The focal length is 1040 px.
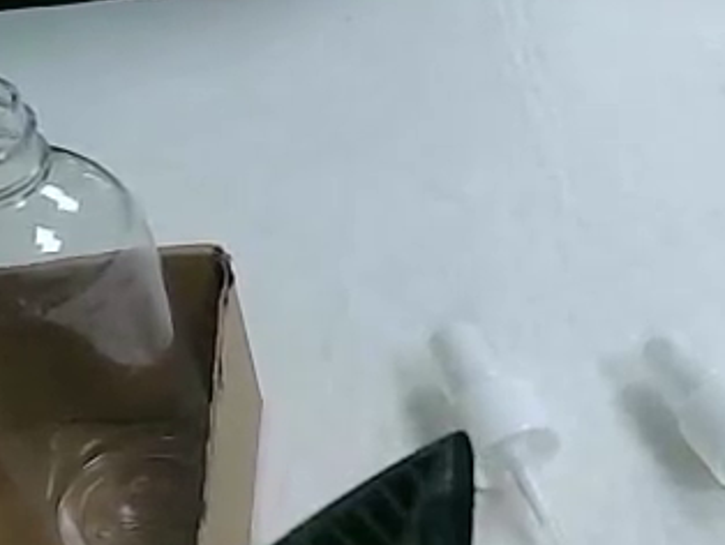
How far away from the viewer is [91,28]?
1.456 feet

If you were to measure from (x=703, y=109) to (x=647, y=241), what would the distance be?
8.2 cm

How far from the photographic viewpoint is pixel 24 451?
0.732ft

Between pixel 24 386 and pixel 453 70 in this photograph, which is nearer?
pixel 24 386

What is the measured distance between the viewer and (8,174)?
0.189m

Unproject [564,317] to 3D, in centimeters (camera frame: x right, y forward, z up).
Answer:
(5.8, 29.7, -1.3)

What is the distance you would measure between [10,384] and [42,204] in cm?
3.9

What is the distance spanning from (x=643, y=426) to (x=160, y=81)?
235 millimetres

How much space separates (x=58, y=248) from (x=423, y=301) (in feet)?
0.436

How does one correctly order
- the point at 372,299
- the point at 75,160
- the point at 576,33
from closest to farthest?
the point at 75,160 → the point at 372,299 → the point at 576,33

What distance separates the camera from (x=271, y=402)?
11.07 inches

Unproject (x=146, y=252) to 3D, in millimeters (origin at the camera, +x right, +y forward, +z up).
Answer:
(-41, 211, 4)

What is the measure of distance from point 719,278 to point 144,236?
0.176 meters

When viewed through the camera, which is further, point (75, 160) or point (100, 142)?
point (100, 142)

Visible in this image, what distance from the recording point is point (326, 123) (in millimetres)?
383

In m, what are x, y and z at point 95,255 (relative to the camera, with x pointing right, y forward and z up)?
(-0.047, 0.199, 0.003)

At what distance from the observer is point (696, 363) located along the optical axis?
267 millimetres

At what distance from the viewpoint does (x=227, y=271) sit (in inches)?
9.42

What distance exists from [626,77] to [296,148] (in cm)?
13.0

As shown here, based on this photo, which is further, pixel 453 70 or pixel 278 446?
pixel 453 70

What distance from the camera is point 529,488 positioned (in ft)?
0.819

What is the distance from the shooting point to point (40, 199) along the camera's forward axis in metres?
0.193

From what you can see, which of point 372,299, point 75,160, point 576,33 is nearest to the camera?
point 75,160
